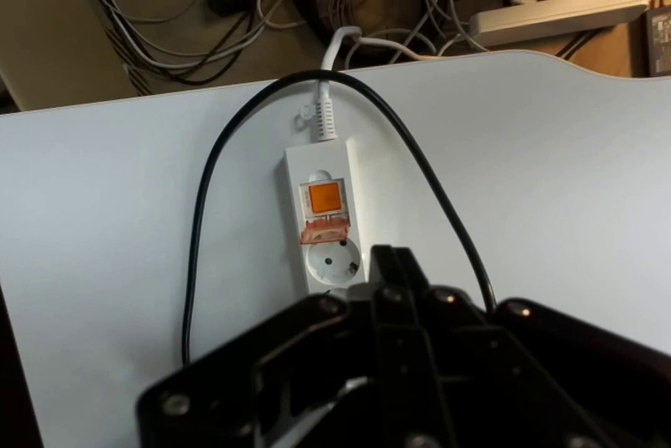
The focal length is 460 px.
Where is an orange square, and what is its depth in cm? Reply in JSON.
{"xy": [324, 193], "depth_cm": 32.4}
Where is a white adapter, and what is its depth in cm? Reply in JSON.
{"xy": [321, 162], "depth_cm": 31.7}
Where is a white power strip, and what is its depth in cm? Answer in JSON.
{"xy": [530, 20], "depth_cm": 88.6}
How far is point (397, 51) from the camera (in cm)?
97.0
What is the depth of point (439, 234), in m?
0.35
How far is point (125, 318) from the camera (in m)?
0.42
